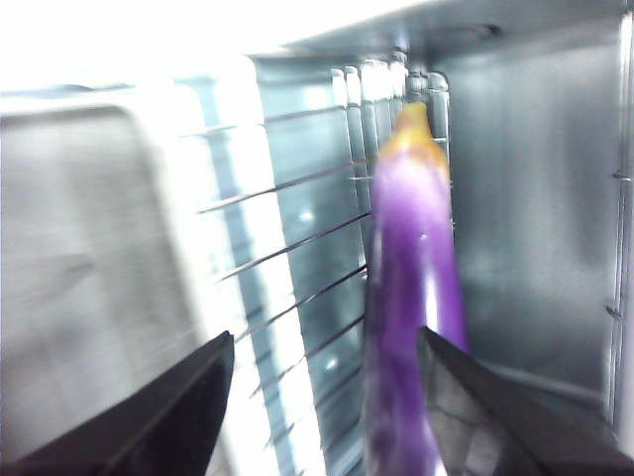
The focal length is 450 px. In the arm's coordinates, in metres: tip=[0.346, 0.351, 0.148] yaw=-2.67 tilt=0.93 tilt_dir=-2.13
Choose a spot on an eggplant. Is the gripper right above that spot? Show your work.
Eggplant: at (411, 298)
Spot straight below the gripper: (130, 310)
Gap right in the image ~ 0.062 m
Gap up in the image ~ 0.009 m
Image right, in the arm's axes = (cos(yaw), sin(yaw)) = (cos(-2.67), sin(-2.67)) = (-0.891, -0.454)
Image up, in the arm's axes = (-sin(yaw), cos(yaw)) = (0.454, -0.891)
Move = gap right * image right + gap up * image up = 0.062 * (-0.891, -0.454) + 0.009 * (0.454, -0.891) = (-0.051, -0.036) m
New position = tip + move = (0.346, 0.351) + (-0.051, -0.036) = (0.295, 0.315) m
Length of the move = sqrt((-0.051)**2 + (-0.036)**2) = 0.062 m
Lined up (within 0.02 m)? 0.062 >= 0.02, so no
